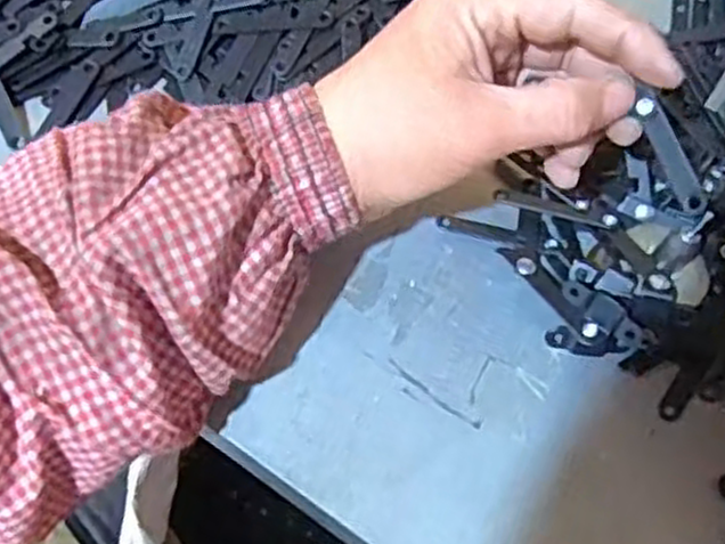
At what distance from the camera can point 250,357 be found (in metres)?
0.310

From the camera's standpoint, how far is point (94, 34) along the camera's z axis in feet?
1.260

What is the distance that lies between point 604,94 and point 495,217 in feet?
0.289

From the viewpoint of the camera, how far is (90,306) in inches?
10.58

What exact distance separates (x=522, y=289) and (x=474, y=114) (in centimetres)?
9.9

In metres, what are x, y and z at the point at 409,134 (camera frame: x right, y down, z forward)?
(0.016, -0.046, 0.288)

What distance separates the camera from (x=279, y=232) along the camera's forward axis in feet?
0.966

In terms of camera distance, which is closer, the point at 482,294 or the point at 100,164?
the point at 100,164

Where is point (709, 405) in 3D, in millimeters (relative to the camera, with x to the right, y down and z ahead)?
(137, 52, 348)

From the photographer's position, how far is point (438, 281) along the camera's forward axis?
36.1 cm

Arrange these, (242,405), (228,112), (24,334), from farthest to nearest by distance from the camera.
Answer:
(242,405) > (228,112) > (24,334)

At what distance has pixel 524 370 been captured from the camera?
34.9 centimetres

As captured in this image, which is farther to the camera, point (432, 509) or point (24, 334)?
point (432, 509)

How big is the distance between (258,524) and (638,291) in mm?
692

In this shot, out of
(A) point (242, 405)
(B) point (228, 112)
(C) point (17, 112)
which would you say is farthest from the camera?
(C) point (17, 112)

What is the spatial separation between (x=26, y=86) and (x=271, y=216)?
0.158m

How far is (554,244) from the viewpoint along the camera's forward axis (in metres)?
0.365

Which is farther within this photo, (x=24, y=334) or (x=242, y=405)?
(x=242, y=405)

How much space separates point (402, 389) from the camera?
1.120ft

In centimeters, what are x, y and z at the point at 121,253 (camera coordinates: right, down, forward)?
(-7.2, -0.6, 26.1)

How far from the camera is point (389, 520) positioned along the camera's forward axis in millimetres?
321

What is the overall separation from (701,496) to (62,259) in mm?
246

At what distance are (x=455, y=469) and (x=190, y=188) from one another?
145 mm
